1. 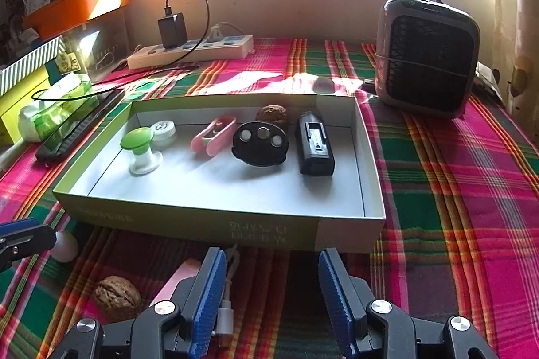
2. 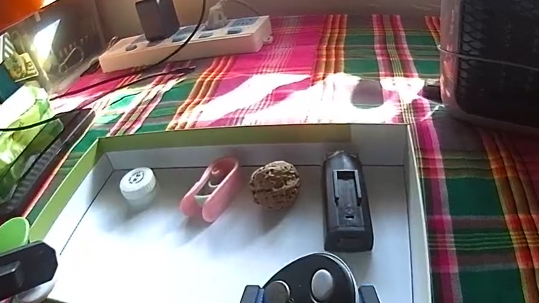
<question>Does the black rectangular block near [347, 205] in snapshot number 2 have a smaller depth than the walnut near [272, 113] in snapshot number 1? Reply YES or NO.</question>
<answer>YES.</answer>
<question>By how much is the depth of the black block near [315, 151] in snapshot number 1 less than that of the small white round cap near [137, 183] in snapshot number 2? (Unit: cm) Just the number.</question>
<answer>3.6</answer>
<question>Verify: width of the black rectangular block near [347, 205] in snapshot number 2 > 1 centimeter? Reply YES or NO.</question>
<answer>YES.</answer>
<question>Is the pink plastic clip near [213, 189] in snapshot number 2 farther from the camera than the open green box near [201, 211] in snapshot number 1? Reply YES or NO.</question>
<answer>YES.</answer>
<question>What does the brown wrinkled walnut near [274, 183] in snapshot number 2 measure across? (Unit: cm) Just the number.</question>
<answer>3.1</answer>
